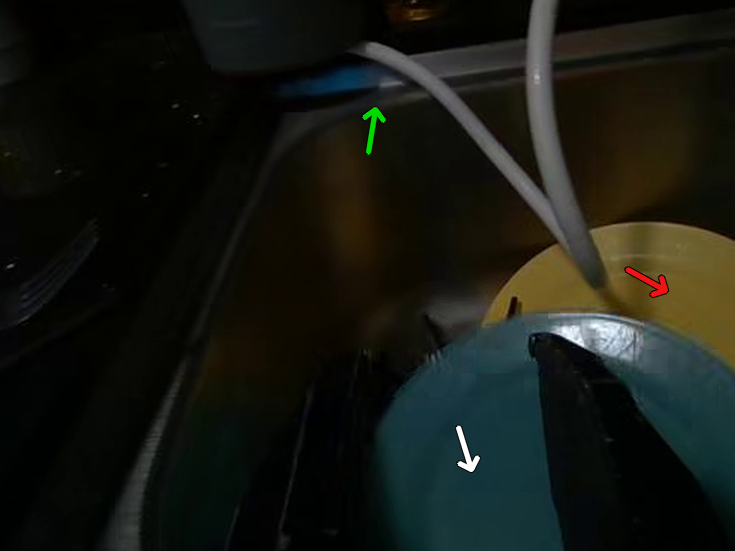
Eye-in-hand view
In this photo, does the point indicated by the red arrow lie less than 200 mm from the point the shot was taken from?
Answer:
no
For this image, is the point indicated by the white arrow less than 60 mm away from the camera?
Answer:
no
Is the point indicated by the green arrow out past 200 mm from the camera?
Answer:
yes
